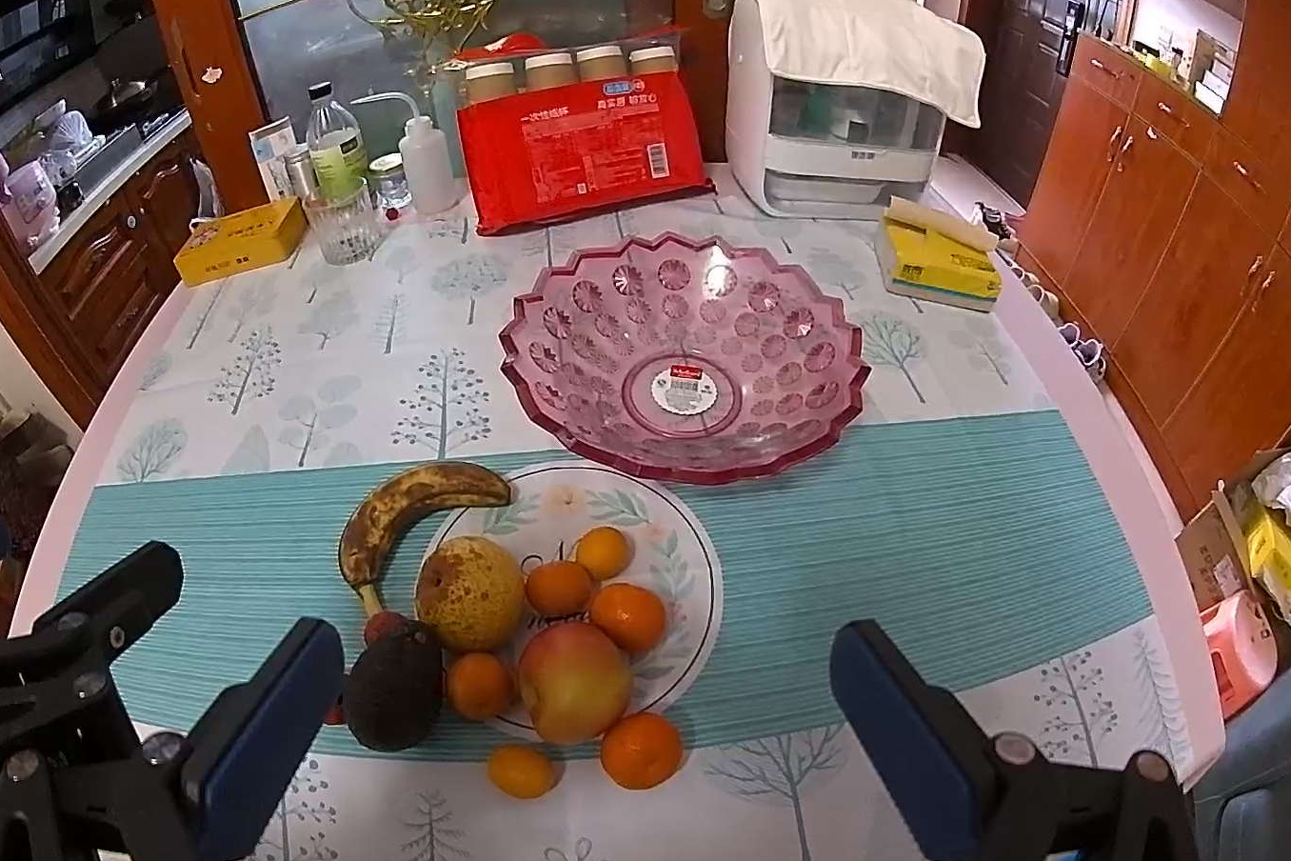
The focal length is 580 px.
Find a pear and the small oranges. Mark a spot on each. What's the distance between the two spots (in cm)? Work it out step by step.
Pear: pixel (471, 593), depth ≈ 31.6 cm
Small oranges: pixel (628, 617), depth ≈ 32.2 cm
Gap across the image ≈ 9.0 cm
Depth gap = 32.2 - 31.6 = 0.6 cm
Total distance = √(gap across the image² + depth gap²) = √(9.0² + 0.6²) = 9.0 cm
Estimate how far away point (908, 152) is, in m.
0.549
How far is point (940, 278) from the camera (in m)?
0.517
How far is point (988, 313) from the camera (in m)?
0.529
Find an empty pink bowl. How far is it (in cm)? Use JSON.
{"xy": [685, 350], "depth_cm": 50.2}
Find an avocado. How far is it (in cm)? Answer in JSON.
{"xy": [395, 690], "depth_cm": 28.3}
